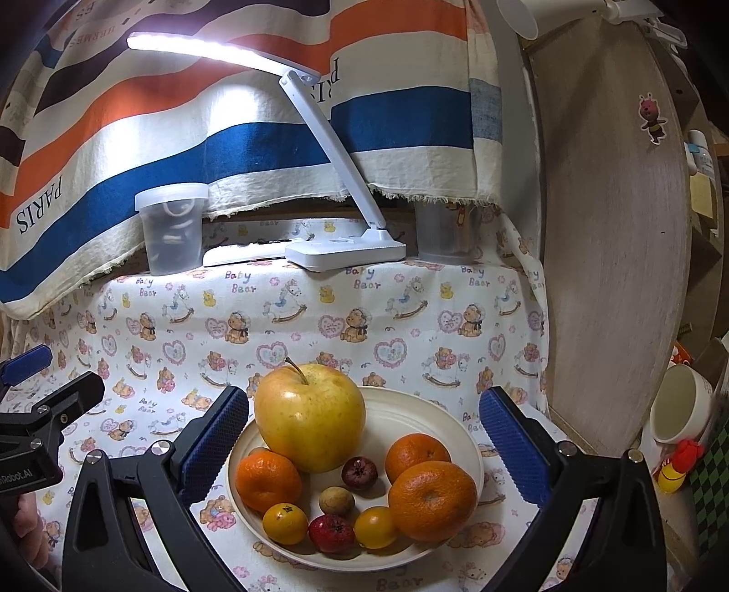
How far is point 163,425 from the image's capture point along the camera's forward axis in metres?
0.226

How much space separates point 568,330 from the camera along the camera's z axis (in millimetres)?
258

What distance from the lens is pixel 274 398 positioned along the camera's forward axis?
184 millimetres

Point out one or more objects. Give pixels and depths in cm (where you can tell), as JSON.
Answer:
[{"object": "cream plate", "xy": [414, 416], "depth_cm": 25.4}, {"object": "mug", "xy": [679, 403]}, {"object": "grey cup", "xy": [449, 232], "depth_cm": 31.1}, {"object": "large yellow apple", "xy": [310, 419], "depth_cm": 17.4}, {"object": "wooden panel", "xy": [615, 273]}]

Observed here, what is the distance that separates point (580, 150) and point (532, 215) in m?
0.121

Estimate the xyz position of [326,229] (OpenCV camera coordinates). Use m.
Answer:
(-0.054, -0.111, 0.387)

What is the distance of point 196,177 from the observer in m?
0.308

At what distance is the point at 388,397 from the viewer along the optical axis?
0.273 m

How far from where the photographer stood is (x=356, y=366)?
1.012 feet

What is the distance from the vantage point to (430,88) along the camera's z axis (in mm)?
201

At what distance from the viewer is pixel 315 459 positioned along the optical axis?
17.2cm

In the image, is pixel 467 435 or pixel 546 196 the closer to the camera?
pixel 467 435

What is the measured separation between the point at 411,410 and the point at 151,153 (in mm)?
470

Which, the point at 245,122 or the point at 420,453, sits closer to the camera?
the point at 420,453

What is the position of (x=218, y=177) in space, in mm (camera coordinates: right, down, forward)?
(-182, -161, 288)

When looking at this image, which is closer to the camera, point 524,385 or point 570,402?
point 570,402

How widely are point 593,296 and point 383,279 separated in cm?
23.1
